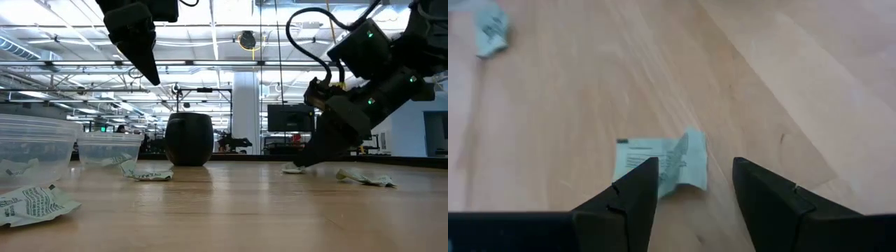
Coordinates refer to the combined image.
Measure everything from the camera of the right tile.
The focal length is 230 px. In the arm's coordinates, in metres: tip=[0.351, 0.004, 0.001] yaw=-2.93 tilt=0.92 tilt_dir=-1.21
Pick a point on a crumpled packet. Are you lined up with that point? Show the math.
Crumpled packet: at (672, 162)
Spot straight below the gripper: (695, 167)
Offset right in the image ≈ -0.012 m
Offset up in the image ≈ 0.005 m
Image right, in the arm's axes = (cos(yaw), sin(yaw)) = (cos(-2.93), sin(-2.93)) = (-0.978, -0.210)
Image up, in the arm's axes = (-sin(yaw), cos(yaw)) = (0.210, -0.978)
Move = offset right × image right + offset up × image up = -0.012 × (-0.978, -0.210) + 0.005 × (0.210, -0.978) = (0.013, -0.002) m
Goal = tip + move = (0.351, 0.004) + (0.013, -0.002) = (0.364, 0.002) m
Length of the move = √(0.013² + (-0.002)²) = 0.013 m
Lined up (within 0.02 m)? 0.013 < 0.02, so yes
